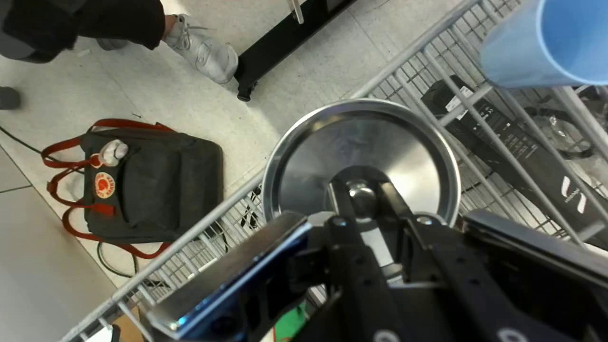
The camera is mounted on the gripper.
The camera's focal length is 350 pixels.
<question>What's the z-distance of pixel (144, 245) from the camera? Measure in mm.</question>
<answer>1023 mm</answer>
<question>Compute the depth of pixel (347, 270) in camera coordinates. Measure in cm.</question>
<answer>9.5 cm</answer>
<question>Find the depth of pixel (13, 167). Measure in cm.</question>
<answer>102.1 cm</answer>
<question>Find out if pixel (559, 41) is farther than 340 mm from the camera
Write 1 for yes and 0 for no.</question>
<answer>0</answer>
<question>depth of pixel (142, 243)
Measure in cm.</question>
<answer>95.4 cm</answer>
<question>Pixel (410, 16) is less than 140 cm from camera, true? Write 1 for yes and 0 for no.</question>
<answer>1</answer>
